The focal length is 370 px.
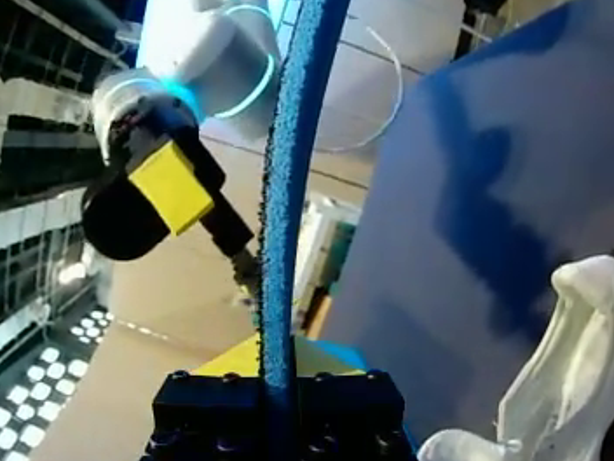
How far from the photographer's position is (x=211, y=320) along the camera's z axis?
2.537 meters

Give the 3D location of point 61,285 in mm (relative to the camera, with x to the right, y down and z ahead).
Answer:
(-5306, 1336, 6750)

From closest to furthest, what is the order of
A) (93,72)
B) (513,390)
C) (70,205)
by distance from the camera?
(513,390) → (93,72) → (70,205)

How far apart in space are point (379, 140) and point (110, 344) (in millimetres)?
2403

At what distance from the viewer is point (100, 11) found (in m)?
4.803

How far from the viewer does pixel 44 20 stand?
384.3 centimetres

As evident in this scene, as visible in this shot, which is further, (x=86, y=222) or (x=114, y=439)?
(x=114, y=439)

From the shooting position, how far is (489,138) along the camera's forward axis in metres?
0.507

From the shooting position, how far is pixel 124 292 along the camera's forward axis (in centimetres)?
248.4

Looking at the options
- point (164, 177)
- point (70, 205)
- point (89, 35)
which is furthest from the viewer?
point (70, 205)

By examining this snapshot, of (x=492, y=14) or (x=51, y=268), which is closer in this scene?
(x=492, y=14)

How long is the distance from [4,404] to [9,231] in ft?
10.269

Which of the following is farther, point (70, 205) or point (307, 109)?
point (70, 205)

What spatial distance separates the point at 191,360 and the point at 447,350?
2.445 m

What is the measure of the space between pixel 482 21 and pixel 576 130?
7.331 feet

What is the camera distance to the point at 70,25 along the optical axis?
451.2 centimetres

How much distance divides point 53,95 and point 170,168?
6531 millimetres

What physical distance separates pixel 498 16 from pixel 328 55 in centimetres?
244.0

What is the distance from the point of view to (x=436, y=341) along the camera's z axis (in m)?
0.507

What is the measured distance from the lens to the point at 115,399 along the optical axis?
2.046 meters

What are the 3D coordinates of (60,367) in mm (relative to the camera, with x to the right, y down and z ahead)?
(-4595, 2755, 5545)

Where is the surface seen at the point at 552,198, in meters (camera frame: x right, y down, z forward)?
(0.281, -0.029, 0.354)

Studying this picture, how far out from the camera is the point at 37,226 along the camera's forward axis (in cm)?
539.6
